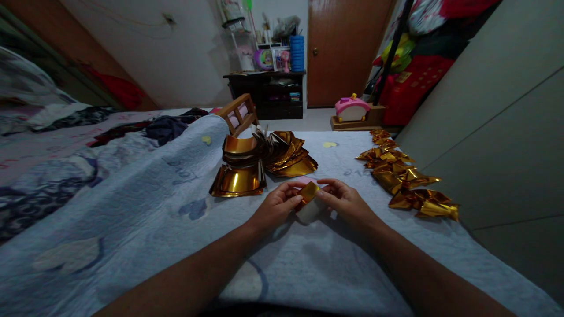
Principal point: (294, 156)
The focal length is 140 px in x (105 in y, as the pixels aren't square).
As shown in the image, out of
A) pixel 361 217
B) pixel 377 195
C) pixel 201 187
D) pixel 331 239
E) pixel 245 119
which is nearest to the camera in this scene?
pixel 361 217

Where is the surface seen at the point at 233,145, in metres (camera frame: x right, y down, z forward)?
(-0.187, -0.044, 0.423)

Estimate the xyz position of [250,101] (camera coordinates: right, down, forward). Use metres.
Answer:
(-0.323, -0.552, 1.031)

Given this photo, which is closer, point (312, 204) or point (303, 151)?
point (312, 204)

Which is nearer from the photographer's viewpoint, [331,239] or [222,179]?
[331,239]

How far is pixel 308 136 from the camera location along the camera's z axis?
0.592 metres

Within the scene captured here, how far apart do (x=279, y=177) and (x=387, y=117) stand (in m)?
1.091

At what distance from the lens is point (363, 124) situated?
111.4 cm

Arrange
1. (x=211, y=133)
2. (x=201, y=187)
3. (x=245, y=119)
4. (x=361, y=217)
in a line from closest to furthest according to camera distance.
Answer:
(x=361, y=217) < (x=201, y=187) < (x=211, y=133) < (x=245, y=119)

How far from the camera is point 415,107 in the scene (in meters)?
0.886

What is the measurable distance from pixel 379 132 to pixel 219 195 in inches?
24.77

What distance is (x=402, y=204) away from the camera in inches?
11.65

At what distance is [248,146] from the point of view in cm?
42.2

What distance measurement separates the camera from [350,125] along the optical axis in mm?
1124

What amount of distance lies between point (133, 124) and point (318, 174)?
125.1 centimetres

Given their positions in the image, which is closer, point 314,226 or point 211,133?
point 314,226

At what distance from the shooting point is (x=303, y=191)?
0.299 meters

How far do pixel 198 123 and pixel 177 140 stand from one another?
15.4cm

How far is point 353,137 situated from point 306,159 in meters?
0.265

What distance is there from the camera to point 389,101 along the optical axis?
37.63 inches

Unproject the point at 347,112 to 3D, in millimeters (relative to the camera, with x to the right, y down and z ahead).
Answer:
(398, -427, 1013)

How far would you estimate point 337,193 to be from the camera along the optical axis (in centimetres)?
29.0

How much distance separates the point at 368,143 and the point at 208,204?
57.7 centimetres
